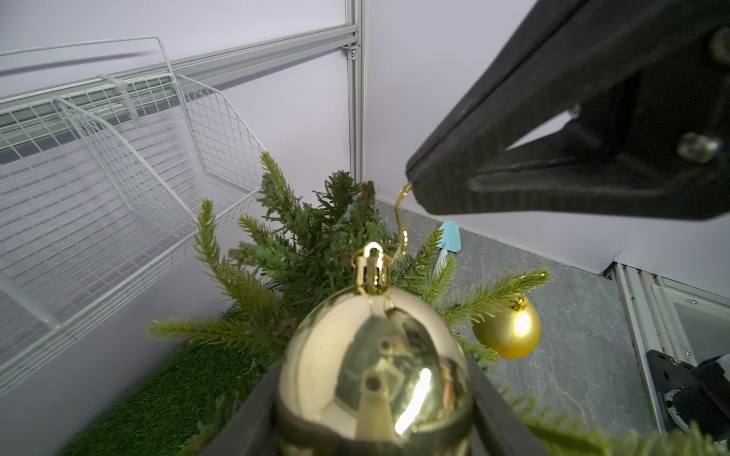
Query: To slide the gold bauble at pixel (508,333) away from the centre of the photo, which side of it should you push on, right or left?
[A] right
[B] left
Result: [B]
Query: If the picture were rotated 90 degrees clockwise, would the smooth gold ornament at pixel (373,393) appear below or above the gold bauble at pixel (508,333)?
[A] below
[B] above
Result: [B]
